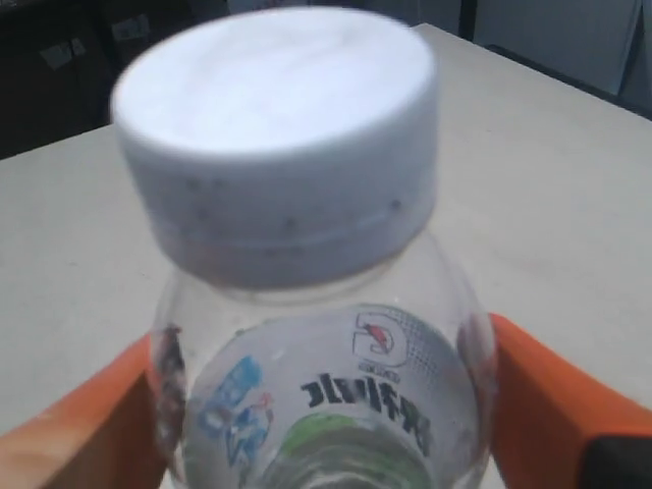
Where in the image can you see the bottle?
(307, 398)

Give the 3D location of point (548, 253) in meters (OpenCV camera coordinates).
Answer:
(0.144, 0.019, 0.326)

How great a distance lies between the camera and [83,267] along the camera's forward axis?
382 mm

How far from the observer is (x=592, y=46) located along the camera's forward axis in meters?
0.816

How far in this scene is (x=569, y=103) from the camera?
0.457 metres

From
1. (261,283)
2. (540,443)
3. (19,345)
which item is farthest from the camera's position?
(19,345)

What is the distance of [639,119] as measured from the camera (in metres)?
0.424

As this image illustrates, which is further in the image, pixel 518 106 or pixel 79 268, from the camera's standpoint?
pixel 518 106

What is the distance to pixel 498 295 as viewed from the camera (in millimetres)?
305

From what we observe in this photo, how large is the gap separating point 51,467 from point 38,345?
1.009 ft

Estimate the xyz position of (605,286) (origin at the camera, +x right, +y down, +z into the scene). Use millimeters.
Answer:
(166, 38, 299)

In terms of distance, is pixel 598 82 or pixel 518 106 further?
pixel 598 82

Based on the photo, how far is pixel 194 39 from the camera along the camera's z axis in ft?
0.230

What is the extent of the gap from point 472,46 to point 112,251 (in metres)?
0.441

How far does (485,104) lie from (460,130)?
52 millimetres

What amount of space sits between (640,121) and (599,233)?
0.152m

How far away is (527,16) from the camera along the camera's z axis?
0.898 metres

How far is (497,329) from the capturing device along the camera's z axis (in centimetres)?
10.8
